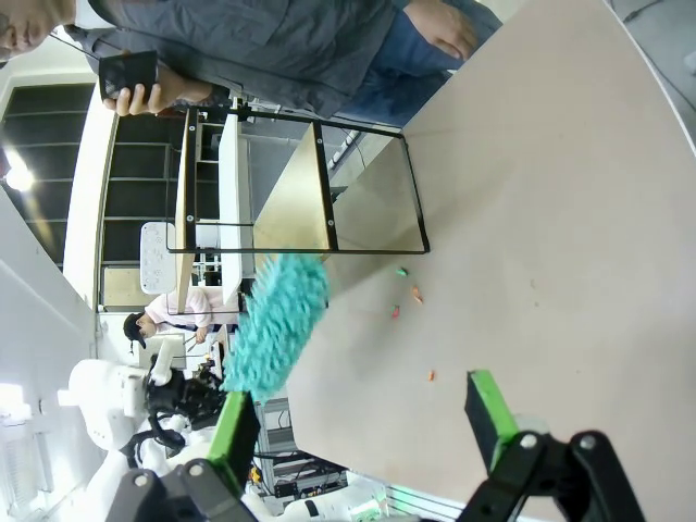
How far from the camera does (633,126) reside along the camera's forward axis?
0.278m

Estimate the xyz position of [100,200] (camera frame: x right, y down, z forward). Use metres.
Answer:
(-3.492, -0.958, 4.688)

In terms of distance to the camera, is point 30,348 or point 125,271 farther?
point 125,271

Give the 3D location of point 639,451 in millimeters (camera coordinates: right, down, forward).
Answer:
(275, 173, 266)

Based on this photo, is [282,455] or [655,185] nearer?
[655,185]

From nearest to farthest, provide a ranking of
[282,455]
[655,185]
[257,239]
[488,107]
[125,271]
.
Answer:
1. [655,185]
2. [488,107]
3. [257,239]
4. [282,455]
5. [125,271]

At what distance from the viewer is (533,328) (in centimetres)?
40.1

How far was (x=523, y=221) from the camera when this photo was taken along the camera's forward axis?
0.411 m

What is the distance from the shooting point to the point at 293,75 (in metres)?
0.656

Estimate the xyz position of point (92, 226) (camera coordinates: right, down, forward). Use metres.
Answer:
(-3.551, -0.583, 4.612)

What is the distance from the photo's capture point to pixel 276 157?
7.370 feet

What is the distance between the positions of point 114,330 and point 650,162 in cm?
613.9

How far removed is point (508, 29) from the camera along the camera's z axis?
397 millimetres

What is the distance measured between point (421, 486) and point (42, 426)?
3.752 m

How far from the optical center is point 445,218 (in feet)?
1.755

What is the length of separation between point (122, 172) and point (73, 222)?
42.39 inches

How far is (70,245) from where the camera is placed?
14.436 ft

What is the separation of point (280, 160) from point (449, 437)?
2023 mm

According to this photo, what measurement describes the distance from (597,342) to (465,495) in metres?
0.310

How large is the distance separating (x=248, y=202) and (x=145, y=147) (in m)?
4.364

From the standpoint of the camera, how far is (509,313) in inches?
17.06

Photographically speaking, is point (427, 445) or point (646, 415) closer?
point (646, 415)

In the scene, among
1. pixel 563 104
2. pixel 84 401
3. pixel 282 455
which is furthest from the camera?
pixel 282 455
